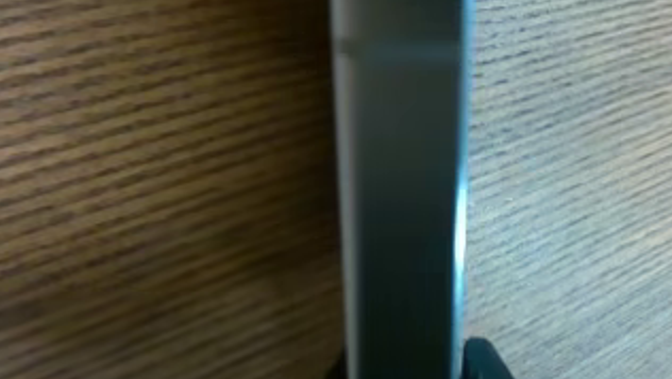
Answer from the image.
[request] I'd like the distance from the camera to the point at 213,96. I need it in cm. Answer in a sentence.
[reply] Seen from the camera, the point at 213,96 lies at a depth of 9.3 cm.
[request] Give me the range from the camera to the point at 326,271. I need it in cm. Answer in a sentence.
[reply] Seen from the camera, the point at 326,271 lies at a depth of 11.5 cm.
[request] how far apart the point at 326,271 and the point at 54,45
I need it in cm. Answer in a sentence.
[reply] The estimated distance from the point at 54,45 to the point at 326,271 is 5.4 cm.
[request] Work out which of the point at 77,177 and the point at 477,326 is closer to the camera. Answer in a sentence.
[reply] In the depth comparison of the point at 77,177 and the point at 477,326, the closer one is the point at 77,177.
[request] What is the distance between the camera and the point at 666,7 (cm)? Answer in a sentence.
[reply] The distance from the camera to the point at 666,7 comes out to 13.6 cm.
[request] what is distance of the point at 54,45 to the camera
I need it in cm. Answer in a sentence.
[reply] The distance between the lens and the point at 54,45 is 8.1 cm.
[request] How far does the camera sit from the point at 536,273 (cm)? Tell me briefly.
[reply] The point at 536,273 is at a depth of 14.6 cm.
